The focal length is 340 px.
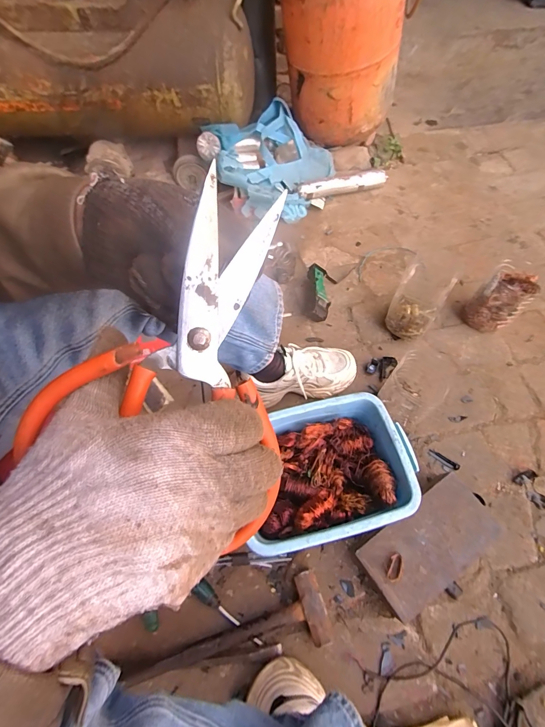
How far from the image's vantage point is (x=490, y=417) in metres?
0.68

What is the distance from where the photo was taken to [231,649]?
527mm

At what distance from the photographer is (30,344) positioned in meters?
0.35

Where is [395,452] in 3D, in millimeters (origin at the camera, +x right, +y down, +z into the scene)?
(187, 136, 518)

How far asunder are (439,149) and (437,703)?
135.2cm

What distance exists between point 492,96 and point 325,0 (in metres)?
0.81

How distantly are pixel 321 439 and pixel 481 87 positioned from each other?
1.47 metres

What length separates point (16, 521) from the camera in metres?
0.13

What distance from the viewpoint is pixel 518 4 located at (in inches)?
51.02

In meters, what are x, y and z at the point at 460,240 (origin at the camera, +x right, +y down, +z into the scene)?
(0.501, -0.326, 0.904)

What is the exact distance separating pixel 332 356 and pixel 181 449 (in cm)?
57.5

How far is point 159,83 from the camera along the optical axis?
85.9 centimetres

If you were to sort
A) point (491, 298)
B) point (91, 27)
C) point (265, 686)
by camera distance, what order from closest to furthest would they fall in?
point (265, 686) < point (491, 298) < point (91, 27)

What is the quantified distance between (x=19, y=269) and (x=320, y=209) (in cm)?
88.1

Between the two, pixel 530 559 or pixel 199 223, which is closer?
pixel 199 223

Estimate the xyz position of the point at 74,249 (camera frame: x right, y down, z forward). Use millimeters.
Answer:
(-134, -76, 229)

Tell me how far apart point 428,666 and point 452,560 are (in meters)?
0.15

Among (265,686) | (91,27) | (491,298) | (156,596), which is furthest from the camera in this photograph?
(91,27)

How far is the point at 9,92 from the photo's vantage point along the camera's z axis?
33.81 inches

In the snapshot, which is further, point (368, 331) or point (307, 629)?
point (368, 331)

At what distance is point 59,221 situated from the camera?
8.80 inches

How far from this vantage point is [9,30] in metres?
0.79

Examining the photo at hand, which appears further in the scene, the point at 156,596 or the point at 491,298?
the point at 491,298
